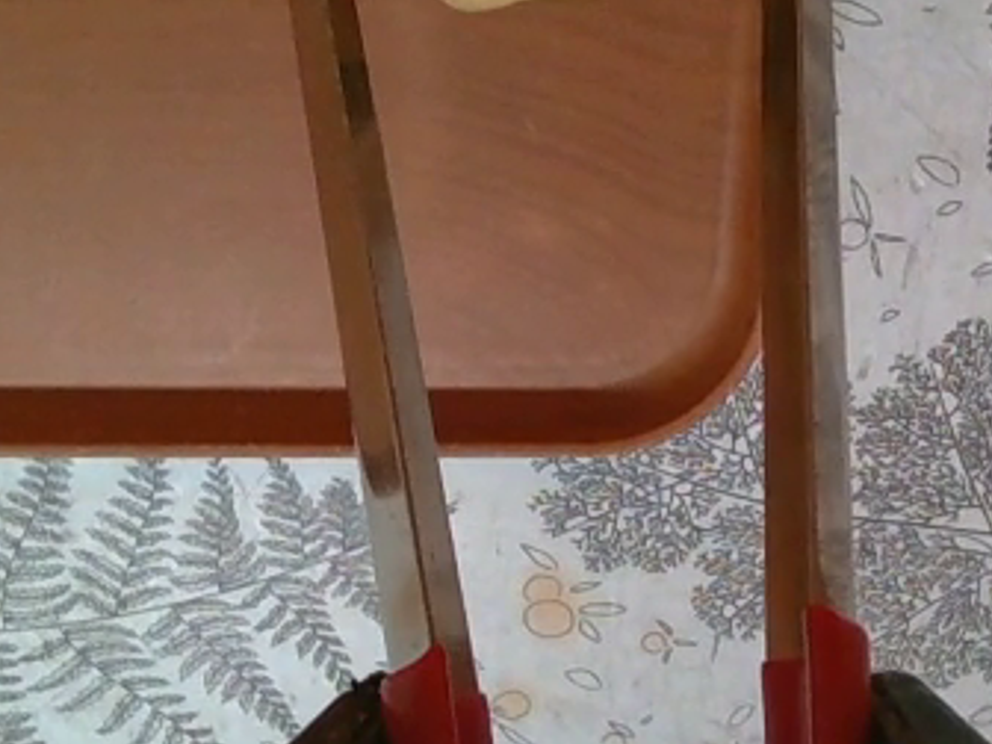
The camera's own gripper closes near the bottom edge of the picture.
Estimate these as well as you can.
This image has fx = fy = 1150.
For the fingertips to be even with the tray located at (x=10, y=75), the arm must advance 13 cm.
The lateral correction needed for the tray located at (x=10, y=75) is to the left.
